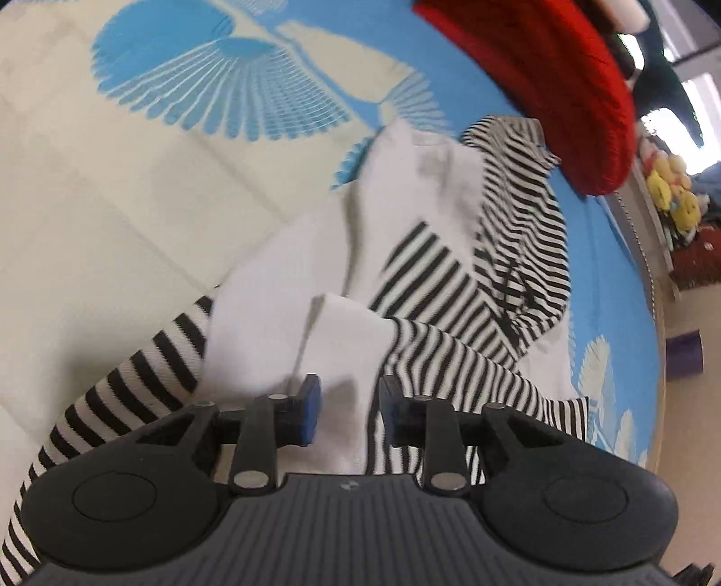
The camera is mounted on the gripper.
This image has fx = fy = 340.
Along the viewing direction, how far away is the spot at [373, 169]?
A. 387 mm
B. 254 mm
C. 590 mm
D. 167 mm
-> B.
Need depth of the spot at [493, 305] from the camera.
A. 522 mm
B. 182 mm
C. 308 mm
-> C.
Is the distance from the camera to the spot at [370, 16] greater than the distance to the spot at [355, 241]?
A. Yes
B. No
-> A.
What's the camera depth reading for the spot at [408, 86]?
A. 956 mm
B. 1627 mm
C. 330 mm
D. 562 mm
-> C.
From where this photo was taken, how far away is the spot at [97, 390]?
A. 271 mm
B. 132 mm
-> B.
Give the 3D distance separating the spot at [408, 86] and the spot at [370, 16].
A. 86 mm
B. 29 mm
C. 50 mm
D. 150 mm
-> D.
